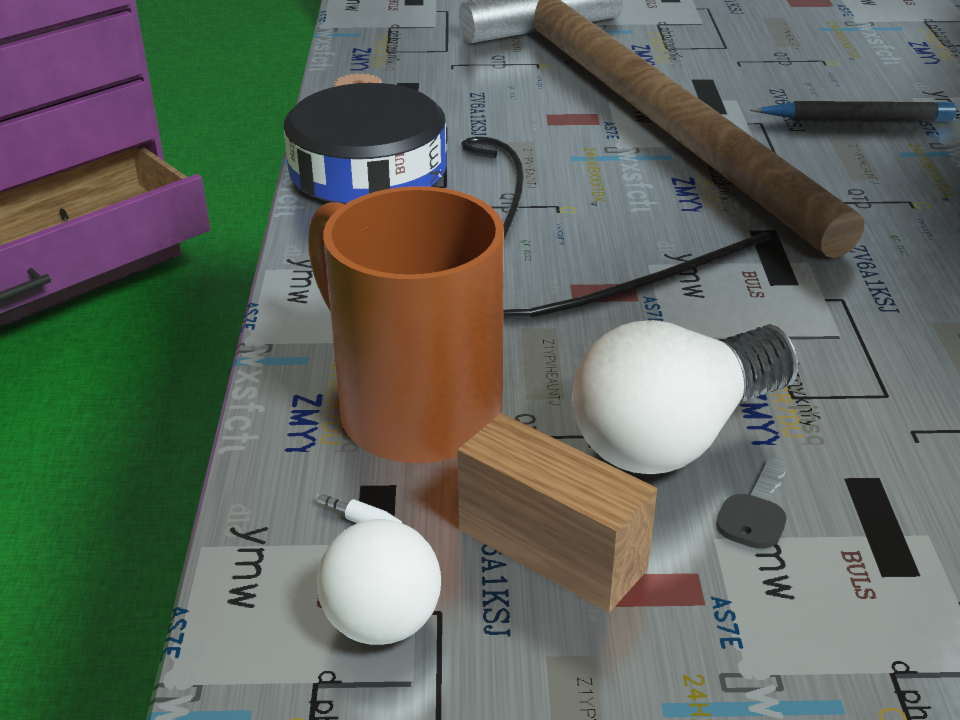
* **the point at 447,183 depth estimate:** 0.641 m.
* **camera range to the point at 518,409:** 0.488 m.
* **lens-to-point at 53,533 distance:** 1.320 m.
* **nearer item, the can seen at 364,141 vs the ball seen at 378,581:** The ball.
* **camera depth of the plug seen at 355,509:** 0.432 m.
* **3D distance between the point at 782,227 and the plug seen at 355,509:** 0.287 m.
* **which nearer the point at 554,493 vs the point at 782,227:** The point at 554,493.
